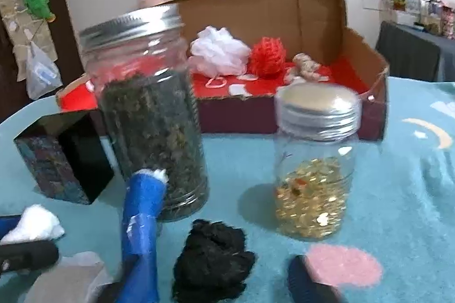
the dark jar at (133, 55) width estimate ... 5.2 centimetres
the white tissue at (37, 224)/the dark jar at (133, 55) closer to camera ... the dark jar
